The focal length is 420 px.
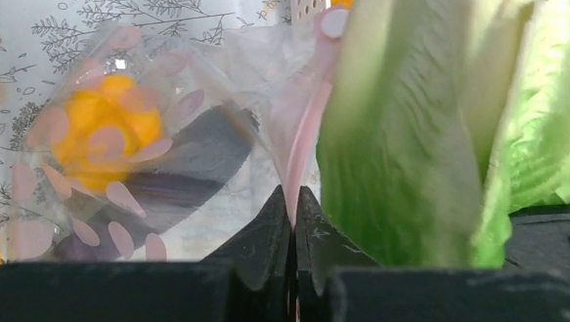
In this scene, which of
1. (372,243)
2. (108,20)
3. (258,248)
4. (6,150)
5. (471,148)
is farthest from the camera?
(108,20)

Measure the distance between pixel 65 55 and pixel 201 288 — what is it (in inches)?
14.17

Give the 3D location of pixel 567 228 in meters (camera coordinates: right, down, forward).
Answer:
(0.102, 0.024, 0.148)

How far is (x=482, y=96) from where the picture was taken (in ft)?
0.357

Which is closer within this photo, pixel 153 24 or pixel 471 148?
pixel 471 148

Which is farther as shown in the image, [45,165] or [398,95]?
[45,165]

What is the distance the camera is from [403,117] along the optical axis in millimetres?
125

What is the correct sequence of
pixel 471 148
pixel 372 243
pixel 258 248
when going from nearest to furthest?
pixel 258 248 → pixel 471 148 → pixel 372 243

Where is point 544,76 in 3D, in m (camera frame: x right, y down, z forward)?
(0.070, -0.023, 0.110)

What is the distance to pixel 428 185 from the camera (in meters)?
0.120

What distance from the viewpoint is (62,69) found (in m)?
0.336

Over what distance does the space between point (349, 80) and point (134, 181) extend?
0.843ft

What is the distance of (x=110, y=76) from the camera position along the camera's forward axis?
1.130 ft

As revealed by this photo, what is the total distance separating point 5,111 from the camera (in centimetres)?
31.9

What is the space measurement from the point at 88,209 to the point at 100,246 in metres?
0.031

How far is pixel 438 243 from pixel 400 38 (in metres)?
0.062

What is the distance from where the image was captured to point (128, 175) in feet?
1.118

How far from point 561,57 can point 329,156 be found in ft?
0.240

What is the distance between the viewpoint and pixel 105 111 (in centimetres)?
33.4

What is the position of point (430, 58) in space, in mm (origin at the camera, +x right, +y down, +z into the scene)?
(42, -30, 118)

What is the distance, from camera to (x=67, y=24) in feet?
1.113

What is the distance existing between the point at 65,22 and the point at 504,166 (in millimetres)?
348
